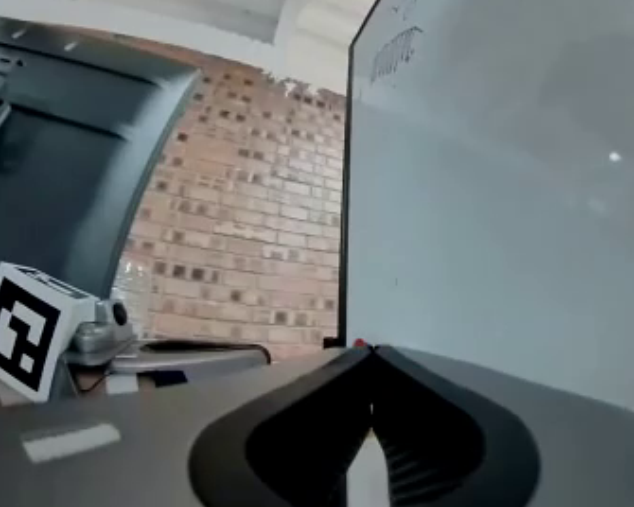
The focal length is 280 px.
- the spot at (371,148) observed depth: 32.9 cm
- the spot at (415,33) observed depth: 25.7 cm
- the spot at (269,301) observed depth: 101.2 cm
